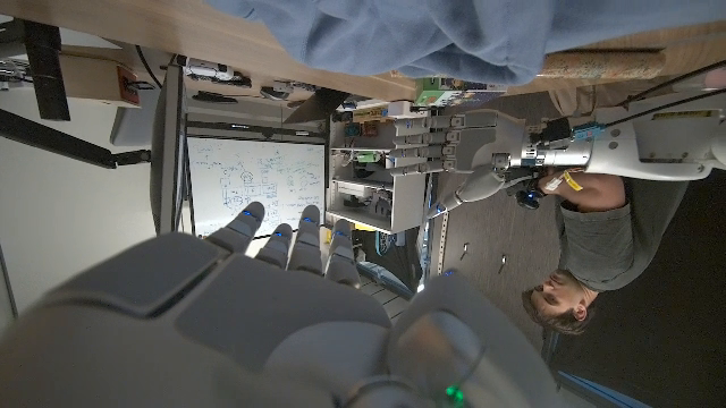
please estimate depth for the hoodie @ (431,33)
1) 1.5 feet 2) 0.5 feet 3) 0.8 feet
3
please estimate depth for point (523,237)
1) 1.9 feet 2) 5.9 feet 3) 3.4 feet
2
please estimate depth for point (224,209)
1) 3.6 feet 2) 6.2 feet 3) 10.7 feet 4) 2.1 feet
2
